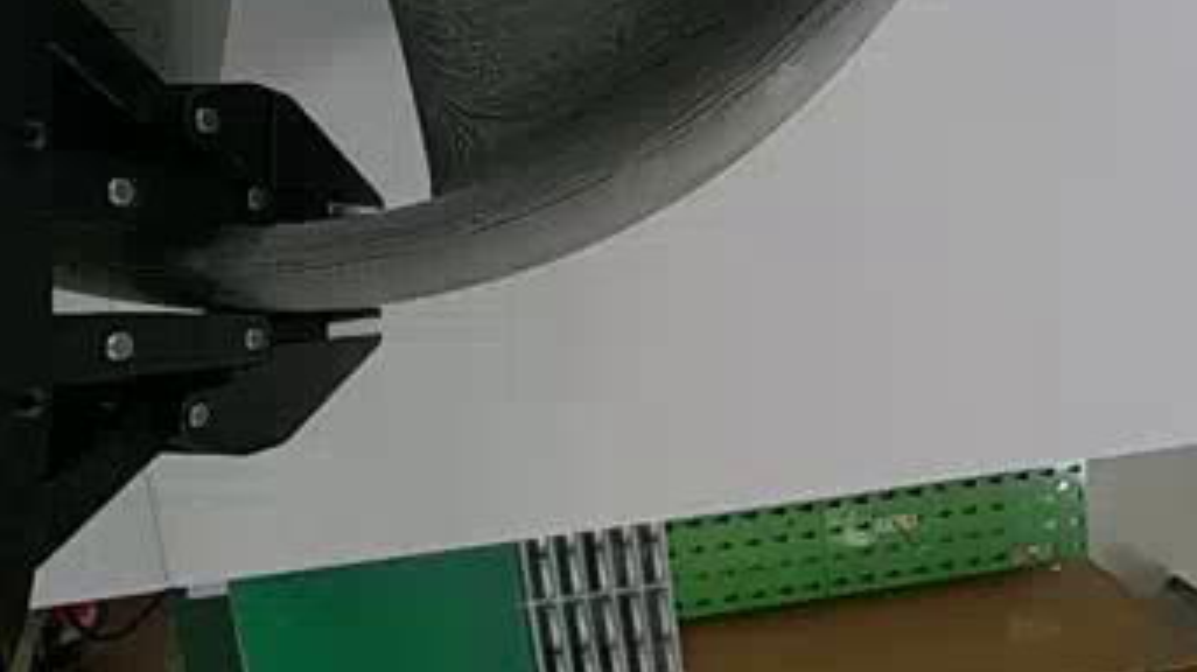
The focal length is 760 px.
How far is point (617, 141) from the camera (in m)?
0.121
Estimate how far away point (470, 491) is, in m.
0.378
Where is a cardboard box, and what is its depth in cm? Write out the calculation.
Pixel: (1041, 624)
Endpoints: (708, 621), (1163, 621)
Size in pixels = 1163 − 708 = 455 px
Physical size ≈ 72.6 cm
Depth = focal length × physical size ÷ size in pixels = 760 × 72.6 ÷ 455 = 121.3 cm
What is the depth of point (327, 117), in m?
0.351
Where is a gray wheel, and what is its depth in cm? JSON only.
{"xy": [628, 26], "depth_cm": 14.2}
